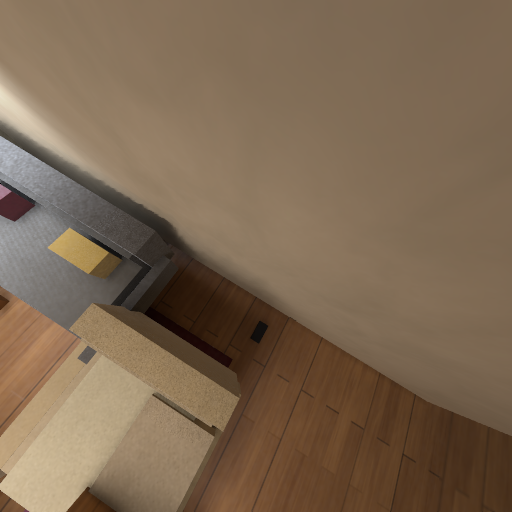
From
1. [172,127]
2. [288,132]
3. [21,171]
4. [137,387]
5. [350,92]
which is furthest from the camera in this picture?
[21,171]

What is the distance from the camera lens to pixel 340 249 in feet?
2.026

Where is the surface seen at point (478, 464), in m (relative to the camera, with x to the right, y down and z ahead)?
(2.208, 2.069, 1.905)

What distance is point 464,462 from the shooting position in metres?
1.895

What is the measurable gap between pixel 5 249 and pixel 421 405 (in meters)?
3.960

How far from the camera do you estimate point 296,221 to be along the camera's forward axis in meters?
0.615

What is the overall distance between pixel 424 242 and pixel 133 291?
1.641 m

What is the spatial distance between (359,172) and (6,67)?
1.388 metres

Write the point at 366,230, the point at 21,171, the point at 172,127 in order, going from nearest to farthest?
the point at 366,230, the point at 172,127, the point at 21,171

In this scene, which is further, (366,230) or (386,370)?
(386,370)

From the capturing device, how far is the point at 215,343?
193.6 centimetres

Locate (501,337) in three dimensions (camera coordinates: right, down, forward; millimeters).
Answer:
(724, 240, 566)

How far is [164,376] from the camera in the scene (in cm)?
100.0

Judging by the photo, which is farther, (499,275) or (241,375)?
(241,375)

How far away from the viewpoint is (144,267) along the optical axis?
1.521 m

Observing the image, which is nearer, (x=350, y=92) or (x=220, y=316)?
(x=350, y=92)

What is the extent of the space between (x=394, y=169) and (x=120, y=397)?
1662 millimetres

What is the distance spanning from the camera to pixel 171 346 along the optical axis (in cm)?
115.9

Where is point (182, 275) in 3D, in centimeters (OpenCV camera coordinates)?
(-80.5, 21.4, 210.4)

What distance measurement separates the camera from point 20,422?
3.653ft

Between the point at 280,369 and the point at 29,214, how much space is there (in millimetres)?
2543

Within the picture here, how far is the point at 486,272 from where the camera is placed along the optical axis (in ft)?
1.363

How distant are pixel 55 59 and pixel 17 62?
0.312m
